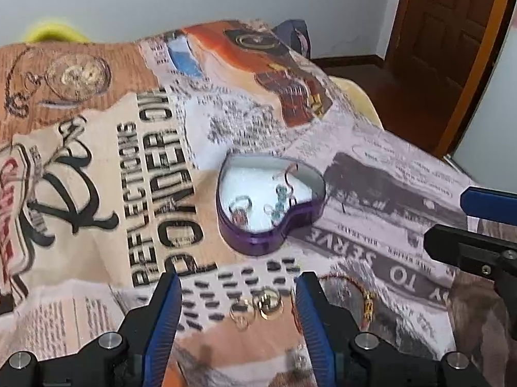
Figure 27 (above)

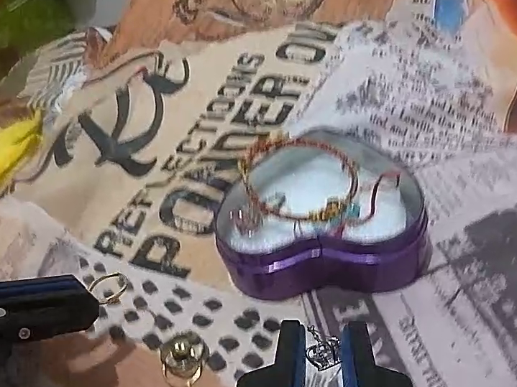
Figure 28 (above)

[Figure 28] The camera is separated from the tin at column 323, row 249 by 19.6 cm.
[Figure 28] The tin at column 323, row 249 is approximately 10.1 cm in width.
